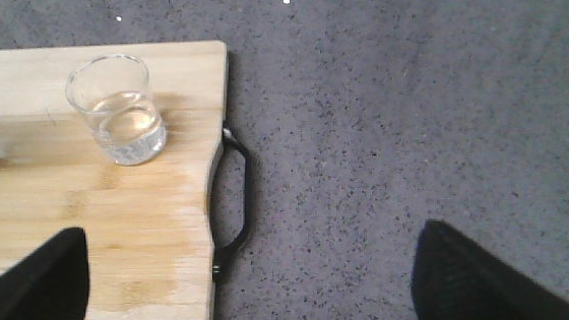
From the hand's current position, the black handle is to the left.
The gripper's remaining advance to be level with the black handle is fifteen centimetres.
